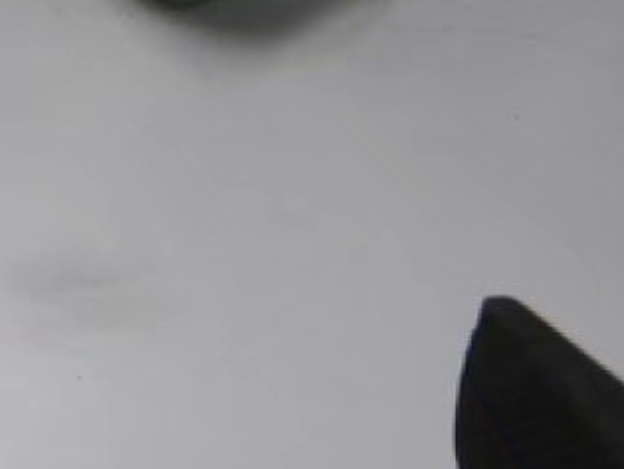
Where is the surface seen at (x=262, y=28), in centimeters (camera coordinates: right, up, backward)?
(-2.2, 9.3, -43.4)

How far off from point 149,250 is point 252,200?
46 mm

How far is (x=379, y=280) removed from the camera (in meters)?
0.371

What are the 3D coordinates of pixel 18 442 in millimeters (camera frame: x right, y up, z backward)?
(-98, -69, -322)

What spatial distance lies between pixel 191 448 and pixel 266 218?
96 mm

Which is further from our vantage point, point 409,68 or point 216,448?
point 409,68

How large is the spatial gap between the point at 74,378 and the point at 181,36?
167mm

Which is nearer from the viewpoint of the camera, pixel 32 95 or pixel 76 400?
pixel 76 400

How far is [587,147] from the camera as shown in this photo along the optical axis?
0.416 metres

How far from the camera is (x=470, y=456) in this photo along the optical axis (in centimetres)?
12.2

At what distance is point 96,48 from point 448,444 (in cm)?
22.1

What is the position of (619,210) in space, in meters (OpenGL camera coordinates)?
(0.121, 0.010, -0.400)

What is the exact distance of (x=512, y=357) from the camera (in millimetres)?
106

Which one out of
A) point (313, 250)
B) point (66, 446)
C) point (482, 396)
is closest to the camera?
point (482, 396)

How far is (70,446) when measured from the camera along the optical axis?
1.060 ft

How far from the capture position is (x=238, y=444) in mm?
330

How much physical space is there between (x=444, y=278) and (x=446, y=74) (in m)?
0.103

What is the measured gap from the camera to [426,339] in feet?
1.180

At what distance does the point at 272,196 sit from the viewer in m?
0.385

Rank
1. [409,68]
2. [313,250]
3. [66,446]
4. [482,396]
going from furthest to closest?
[409,68] > [313,250] > [66,446] > [482,396]

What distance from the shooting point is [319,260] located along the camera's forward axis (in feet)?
1.222

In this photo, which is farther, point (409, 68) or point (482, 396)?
point (409, 68)

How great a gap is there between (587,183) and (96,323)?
8.04 inches
